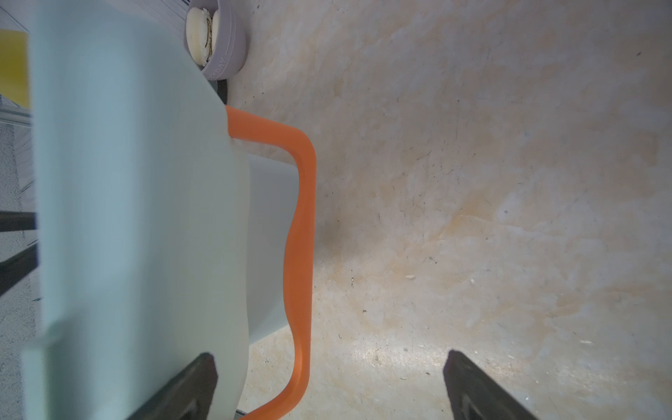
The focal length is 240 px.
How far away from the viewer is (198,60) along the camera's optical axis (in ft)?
1.191

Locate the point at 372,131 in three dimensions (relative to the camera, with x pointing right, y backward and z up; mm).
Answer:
(45, -260, 89)

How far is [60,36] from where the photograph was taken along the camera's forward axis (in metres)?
0.068

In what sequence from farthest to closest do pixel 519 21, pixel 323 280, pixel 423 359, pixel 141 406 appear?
pixel 323 280
pixel 423 359
pixel 519 21
pixel 141 406

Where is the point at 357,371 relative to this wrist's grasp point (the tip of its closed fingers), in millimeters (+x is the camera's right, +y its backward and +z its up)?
(30, -189, -122)

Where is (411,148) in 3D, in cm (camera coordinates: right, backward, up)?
(7.9, -23.6, 6.5)

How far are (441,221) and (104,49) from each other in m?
0.234

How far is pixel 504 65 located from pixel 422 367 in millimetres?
264

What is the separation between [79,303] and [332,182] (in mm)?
245

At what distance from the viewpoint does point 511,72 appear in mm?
186

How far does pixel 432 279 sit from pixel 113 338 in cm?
22.7

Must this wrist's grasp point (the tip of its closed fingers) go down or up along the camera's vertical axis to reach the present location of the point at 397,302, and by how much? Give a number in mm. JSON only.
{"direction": "down", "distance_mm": 33}

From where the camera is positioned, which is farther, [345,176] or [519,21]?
[345,176]

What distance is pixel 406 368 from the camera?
0.810ft

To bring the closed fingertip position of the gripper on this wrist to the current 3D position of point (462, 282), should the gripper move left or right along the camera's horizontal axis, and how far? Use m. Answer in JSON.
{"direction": "right", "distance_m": 0.117}

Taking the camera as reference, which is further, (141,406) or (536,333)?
(536,333)

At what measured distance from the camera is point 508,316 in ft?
0.635

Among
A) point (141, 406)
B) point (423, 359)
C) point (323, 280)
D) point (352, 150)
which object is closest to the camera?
point (141, 406)

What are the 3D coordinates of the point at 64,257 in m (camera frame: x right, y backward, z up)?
(-0.081, -0.071, -0.011)

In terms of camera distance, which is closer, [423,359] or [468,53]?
[468,53]

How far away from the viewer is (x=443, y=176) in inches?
8.61

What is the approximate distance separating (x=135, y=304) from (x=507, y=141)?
9.82 inches

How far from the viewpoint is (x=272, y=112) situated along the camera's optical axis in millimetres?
360

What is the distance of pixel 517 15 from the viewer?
183mm

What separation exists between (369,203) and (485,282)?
0.424 ft

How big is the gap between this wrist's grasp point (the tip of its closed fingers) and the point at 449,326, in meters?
0.172

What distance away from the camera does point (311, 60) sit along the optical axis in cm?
30.9
